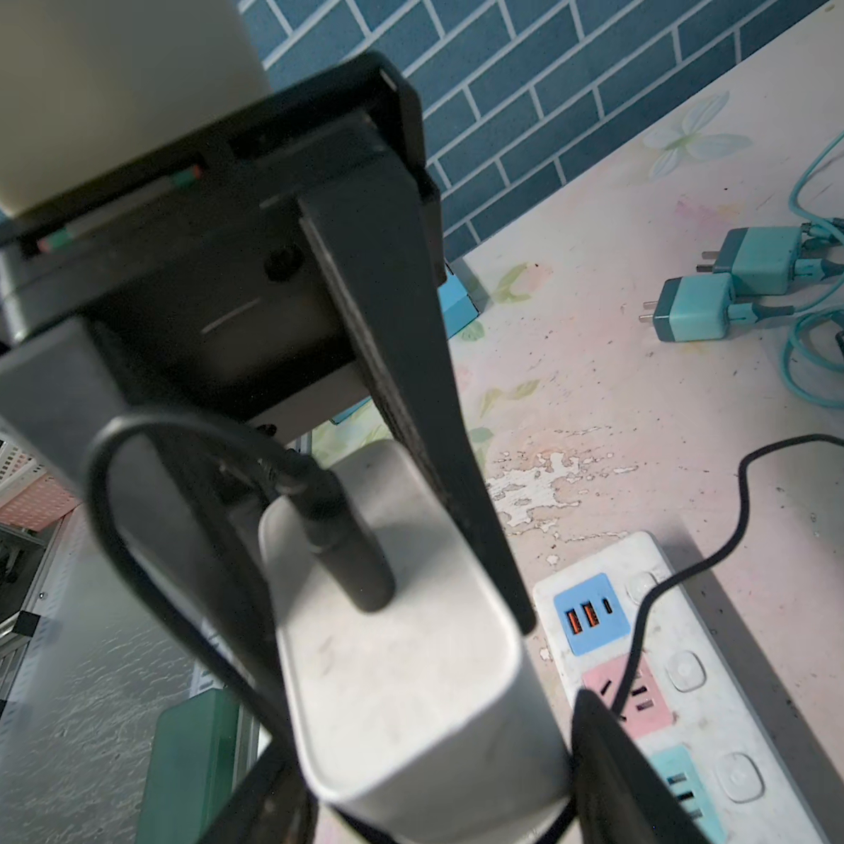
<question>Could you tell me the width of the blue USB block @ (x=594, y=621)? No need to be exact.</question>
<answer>3 cm</answer>
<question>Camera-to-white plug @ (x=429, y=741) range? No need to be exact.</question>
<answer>6 cm</answer>
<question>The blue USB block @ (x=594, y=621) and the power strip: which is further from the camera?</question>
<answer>the blue USB block</answer>
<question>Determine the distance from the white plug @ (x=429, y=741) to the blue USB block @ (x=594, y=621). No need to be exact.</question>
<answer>23 cm</answer>
